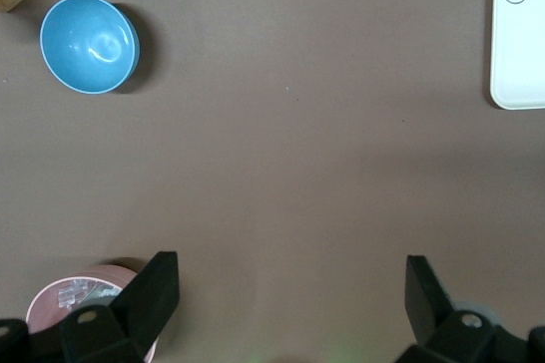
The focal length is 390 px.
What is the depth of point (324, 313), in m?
0.67
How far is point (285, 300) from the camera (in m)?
0.66
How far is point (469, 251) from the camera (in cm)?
63.6
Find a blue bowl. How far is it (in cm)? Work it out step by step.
Position in the image: (89, 41)
Opposite edges: (55, 76), (120, 12)
Size in the image = √((120 - 55)² + (76 - 12)²) = 91 px
Real size ≈ 13.2 cm
Depth = focal length · real size / size in the image = 390 · 13.2 / 91 = 56.6 cm
